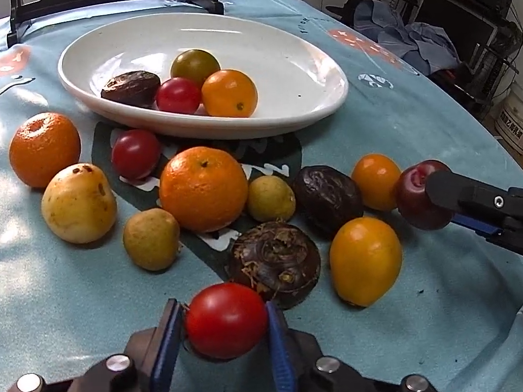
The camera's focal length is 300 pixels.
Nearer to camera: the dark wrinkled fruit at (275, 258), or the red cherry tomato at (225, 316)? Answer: The red cherry tomato
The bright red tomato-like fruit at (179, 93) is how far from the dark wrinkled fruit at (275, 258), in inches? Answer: 5.0 in
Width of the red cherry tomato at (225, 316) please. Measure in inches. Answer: 1.2 in
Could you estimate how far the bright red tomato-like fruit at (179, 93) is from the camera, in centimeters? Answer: 18.3 cm
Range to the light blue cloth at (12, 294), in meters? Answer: 0.119 m
